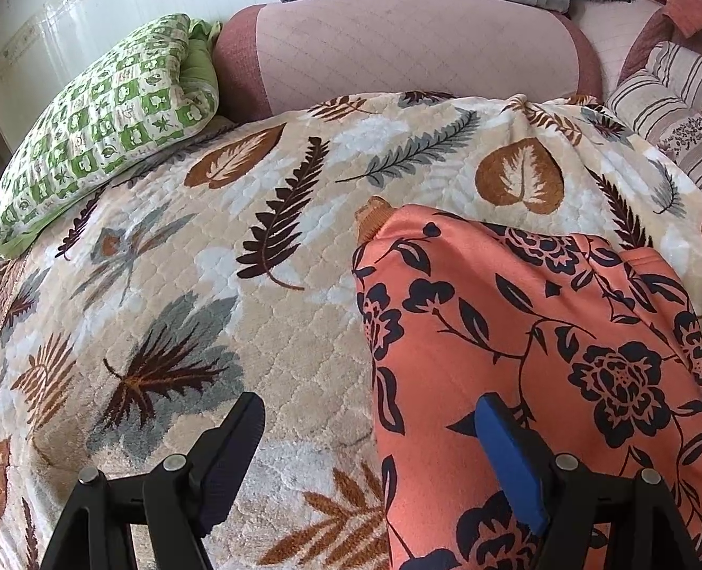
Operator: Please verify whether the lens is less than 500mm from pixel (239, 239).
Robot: yes
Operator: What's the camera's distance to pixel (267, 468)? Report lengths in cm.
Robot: roughly 16.5cm
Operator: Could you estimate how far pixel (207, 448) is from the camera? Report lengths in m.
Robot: roughly 0.077m
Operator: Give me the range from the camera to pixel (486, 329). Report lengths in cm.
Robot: roughly 14.6cm
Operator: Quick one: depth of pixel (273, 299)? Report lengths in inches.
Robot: roughly 9.6in
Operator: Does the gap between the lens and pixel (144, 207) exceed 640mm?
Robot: no
